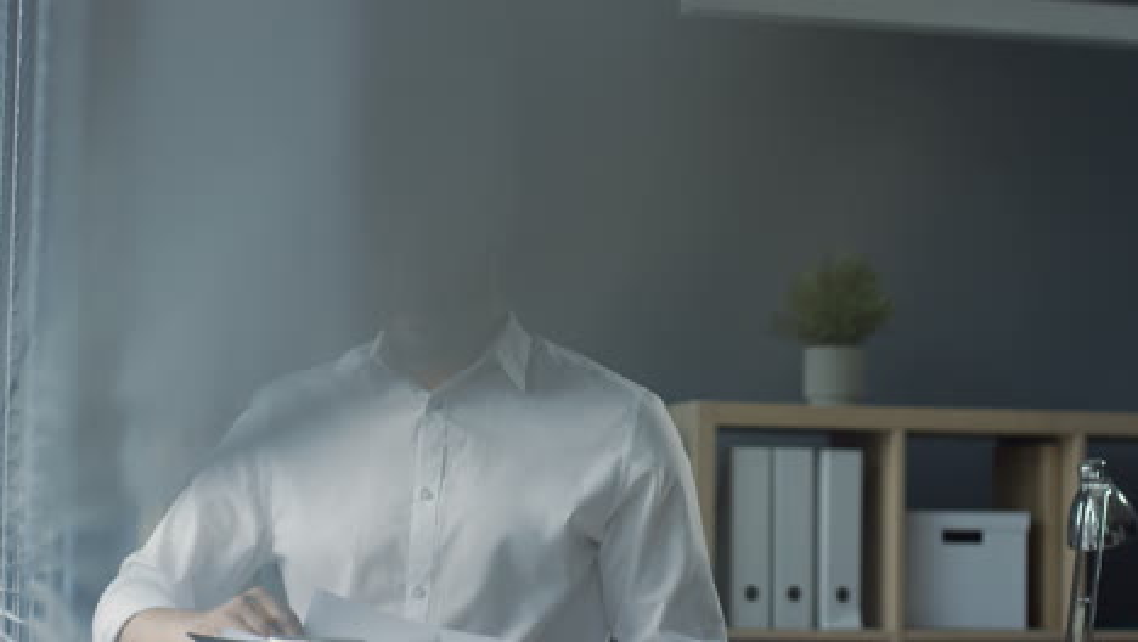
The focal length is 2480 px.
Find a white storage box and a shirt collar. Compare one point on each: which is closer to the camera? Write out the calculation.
White storage box: pixel (966, 570), depth ≈ 476.5 cm
Shirt collar: pixel (497, 351), depth ≈ 253.5 cm
Comparison: 253.5 < 476.5
Closer: shirt collar
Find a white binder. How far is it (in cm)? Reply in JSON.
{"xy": [750, 538], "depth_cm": 454.8}
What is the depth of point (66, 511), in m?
2.268
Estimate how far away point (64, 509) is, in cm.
226.7
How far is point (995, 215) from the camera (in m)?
4.639
